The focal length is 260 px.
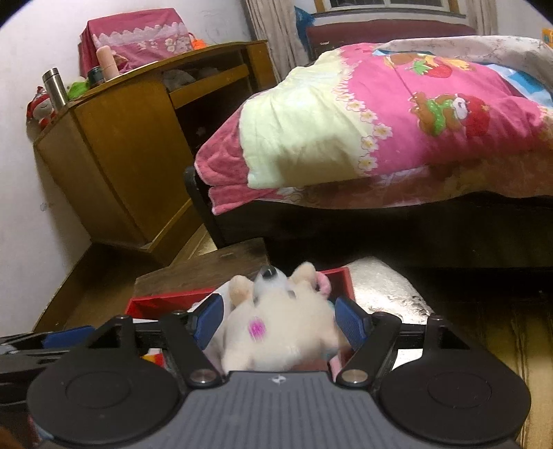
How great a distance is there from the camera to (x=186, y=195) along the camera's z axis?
0.874m

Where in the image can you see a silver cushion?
(383, 287)

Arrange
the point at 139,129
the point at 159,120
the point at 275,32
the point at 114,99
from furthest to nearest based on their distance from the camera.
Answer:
the point at 275,32, the point at 159,120, the point at 139,129, the point at 114,99

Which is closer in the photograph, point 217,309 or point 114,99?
point 217,309

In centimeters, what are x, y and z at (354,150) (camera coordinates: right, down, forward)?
(8.9, -10.7, 28.3)

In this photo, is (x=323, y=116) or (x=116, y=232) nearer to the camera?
(x=323, y=116)

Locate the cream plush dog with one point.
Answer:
(276, 325)

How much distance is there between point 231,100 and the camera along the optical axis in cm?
124.5

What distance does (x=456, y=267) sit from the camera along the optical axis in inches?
15.00

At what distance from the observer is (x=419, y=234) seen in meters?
0.355

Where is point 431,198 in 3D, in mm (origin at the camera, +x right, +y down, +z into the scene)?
(209, -57, 306)

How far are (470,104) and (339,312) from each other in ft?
0.994

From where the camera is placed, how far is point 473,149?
0.231 meters

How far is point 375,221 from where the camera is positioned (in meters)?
0.361

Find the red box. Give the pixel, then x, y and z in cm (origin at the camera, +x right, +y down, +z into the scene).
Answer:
[166,302], at (-14.1, 7.8, 29.4)

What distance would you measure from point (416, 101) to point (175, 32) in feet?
4.848

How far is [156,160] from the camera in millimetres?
724

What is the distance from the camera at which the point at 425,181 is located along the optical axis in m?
0.295

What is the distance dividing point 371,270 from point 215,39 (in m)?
2.172

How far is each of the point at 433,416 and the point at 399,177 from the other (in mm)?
316
